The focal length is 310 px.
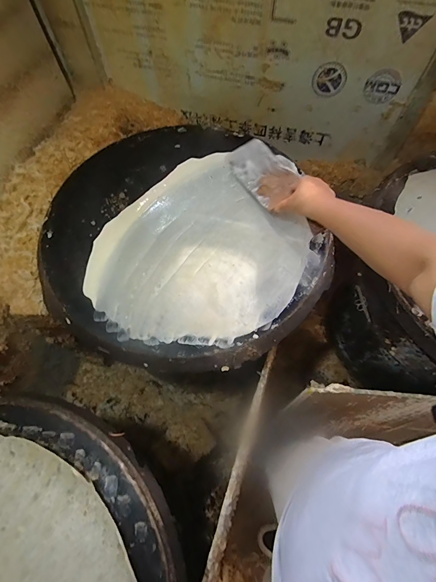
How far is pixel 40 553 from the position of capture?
16.59 inches

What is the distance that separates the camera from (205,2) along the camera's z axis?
73.2 cm

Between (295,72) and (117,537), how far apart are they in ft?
3.580

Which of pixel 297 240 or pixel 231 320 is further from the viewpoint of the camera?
pixel 297 240

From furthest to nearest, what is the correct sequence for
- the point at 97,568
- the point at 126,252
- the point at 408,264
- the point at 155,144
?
the point at 155,144
the point at 126,252
the point at 97,568
the point at 408,264

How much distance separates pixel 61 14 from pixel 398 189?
0.960 m

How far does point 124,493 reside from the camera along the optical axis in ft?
1.514

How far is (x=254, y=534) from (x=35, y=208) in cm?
114.8

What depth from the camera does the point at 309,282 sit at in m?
0.612

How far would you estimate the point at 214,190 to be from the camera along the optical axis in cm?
69.6

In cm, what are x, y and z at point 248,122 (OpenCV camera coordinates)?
(9.8, -54.2, 99.2)

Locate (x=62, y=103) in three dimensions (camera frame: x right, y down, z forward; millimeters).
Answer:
(-462, -557, 914)

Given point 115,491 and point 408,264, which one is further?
point 115,491

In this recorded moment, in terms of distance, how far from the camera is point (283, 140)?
1030 millimetres

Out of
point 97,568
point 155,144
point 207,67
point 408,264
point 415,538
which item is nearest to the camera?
point 415,538

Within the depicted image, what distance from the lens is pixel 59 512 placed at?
17.52 inches

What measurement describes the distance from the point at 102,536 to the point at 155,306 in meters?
0.350

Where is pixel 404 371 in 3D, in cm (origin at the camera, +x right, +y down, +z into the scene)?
(45.4, 19.6, 74.9)

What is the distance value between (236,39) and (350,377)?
1.018m

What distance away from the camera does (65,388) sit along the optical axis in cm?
109.9

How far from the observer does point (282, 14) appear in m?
0.736

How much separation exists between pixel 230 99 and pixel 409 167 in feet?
1.798

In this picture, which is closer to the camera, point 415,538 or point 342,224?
point 415,538
